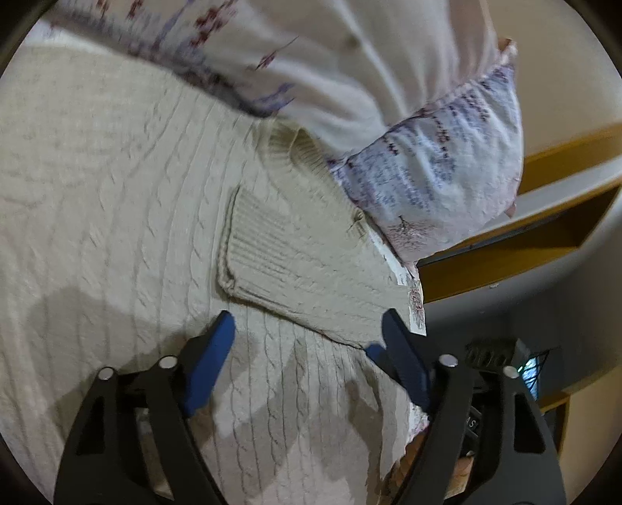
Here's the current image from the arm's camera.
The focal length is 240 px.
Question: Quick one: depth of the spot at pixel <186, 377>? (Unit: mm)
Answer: 67 millimetres

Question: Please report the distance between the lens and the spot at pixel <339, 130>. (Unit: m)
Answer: 0.208 metres

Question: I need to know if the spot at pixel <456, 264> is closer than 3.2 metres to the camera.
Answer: yes

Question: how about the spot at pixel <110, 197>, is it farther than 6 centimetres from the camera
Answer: yes

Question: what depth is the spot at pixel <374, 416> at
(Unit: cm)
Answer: 22.0 centimetres

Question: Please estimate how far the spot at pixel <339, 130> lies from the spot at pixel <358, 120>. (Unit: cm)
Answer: 2.2 centimetres

